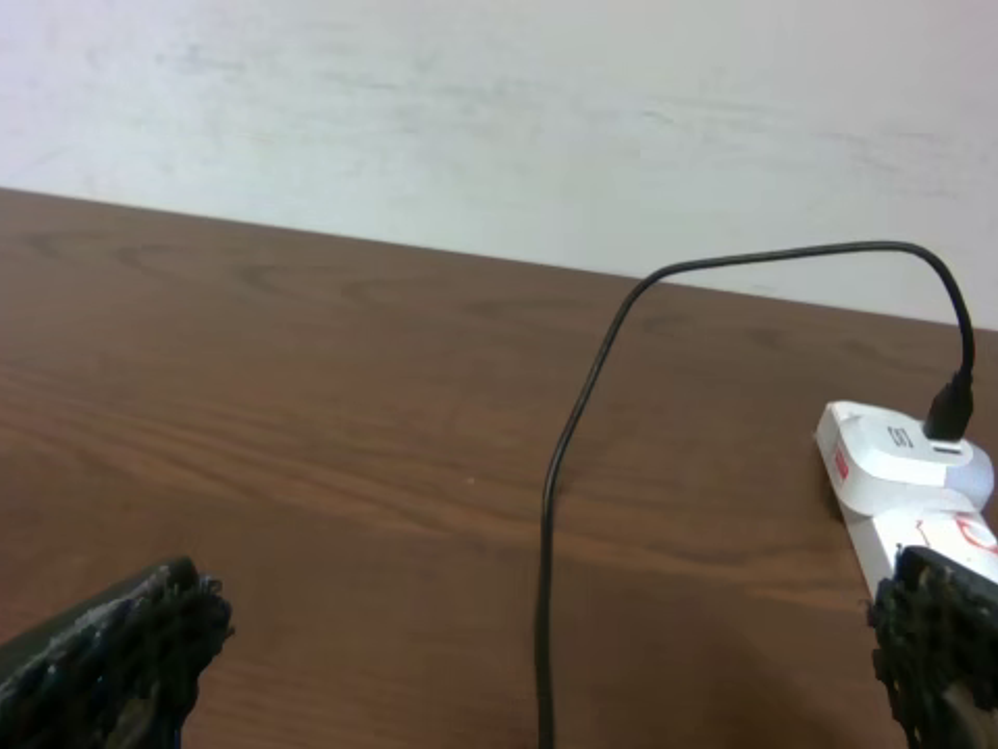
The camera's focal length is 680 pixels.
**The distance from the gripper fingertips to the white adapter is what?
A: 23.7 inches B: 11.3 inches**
B

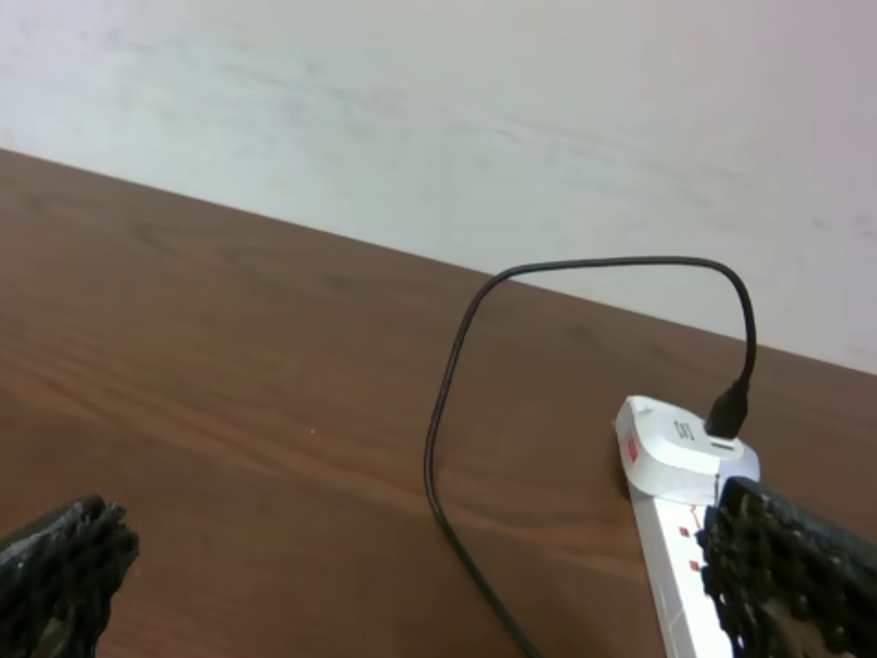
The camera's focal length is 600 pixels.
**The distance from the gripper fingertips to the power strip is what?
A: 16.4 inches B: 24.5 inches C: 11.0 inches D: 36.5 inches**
C

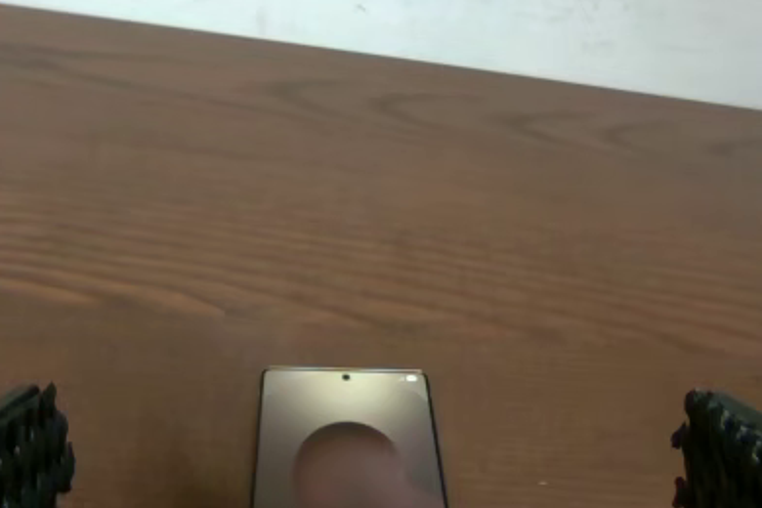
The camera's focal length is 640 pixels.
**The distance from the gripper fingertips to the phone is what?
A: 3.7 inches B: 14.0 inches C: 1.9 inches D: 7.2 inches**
D

